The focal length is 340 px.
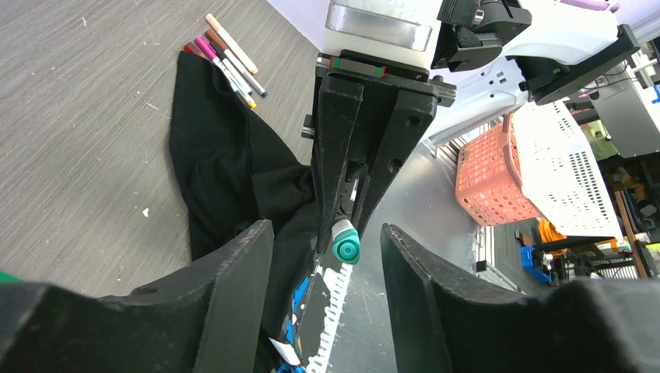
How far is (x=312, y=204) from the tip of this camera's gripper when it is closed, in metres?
0.328

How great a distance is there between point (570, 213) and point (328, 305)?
592mm

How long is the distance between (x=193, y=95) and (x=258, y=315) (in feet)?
1.499

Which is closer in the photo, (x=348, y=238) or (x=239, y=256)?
(x=239, y=256)

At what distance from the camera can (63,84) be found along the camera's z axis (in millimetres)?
399

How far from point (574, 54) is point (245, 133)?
43.0 cm

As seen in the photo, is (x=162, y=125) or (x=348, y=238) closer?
(x=348, y=238)

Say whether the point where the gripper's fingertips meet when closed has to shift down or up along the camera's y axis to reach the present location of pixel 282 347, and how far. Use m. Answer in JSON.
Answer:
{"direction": "down", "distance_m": 0.166}

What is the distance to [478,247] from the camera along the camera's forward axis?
0.880m

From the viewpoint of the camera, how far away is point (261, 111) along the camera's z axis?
22.78 inches

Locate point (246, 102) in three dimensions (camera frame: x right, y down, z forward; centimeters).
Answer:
(-13.8, -14.4, 55.8)

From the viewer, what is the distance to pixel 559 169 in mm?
750

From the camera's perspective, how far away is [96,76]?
42.6 centimetres

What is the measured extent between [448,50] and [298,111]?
1.361 feet

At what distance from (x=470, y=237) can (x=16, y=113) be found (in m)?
0.893

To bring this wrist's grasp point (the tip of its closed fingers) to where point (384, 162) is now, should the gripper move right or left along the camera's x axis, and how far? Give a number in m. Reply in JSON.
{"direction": "right", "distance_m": 0.035}

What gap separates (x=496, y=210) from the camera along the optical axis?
2.743 feet

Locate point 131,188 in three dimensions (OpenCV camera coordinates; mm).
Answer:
(-242, 0, 408)

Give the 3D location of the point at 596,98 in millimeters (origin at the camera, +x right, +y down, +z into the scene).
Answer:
(722, -245, 900)

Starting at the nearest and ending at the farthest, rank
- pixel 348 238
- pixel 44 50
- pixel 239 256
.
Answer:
pixel 239 256 → pixel 348 238 → pixel 44 50

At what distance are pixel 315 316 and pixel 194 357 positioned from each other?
18.44 inches

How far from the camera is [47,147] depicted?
368 millimetres

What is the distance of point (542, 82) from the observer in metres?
0.433

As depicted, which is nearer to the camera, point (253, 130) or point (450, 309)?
point (450, 309)

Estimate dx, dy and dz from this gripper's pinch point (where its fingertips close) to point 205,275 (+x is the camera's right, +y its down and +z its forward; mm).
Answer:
(-28, 4, -67)

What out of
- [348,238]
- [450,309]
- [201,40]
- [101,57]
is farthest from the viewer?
[201,40]

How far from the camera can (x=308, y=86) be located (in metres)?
0.681
